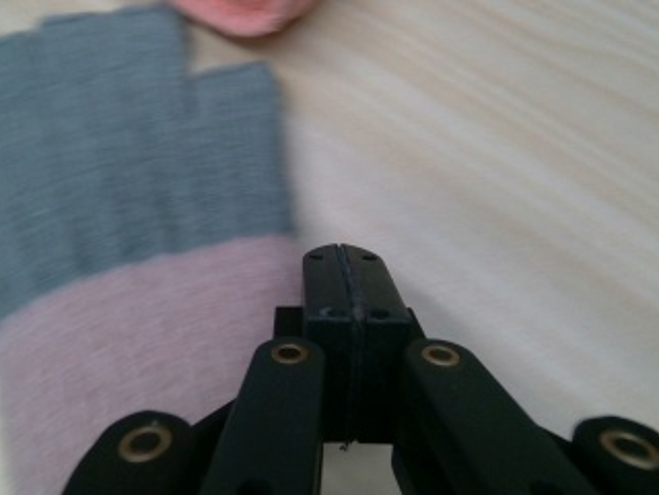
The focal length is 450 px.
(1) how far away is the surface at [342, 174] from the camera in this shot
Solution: The depth of the surface at [342, 174] is 14.3 cm.
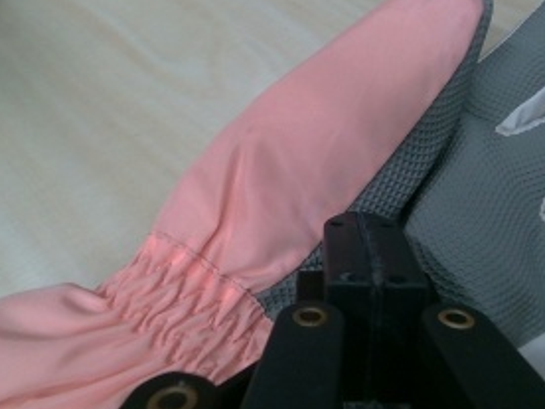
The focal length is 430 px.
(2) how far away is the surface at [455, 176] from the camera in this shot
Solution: The depth of the surface at [455, 176] is 11.2 cm.
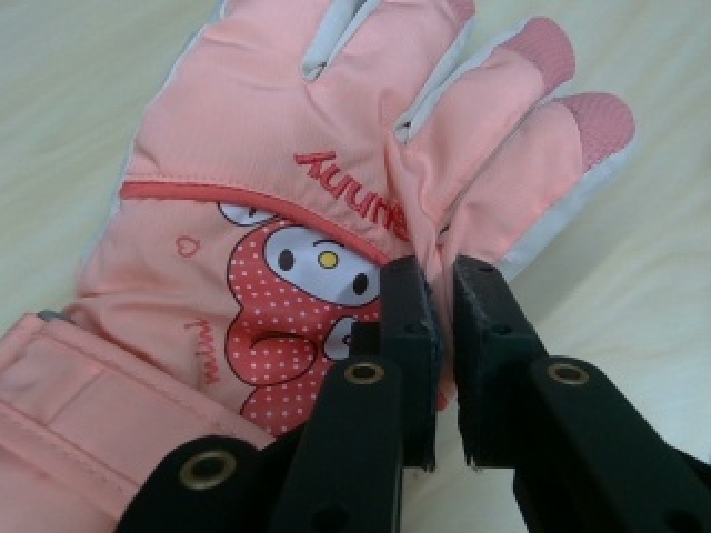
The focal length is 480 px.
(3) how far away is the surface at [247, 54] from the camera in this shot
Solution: The depth of the surface at [247, 54] is 15.3 cm.
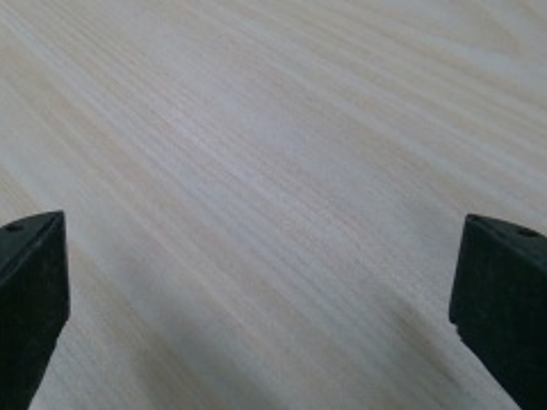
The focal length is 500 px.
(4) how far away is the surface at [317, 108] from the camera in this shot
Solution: The depth of the surface at [317, 108] is 14.6 cm.
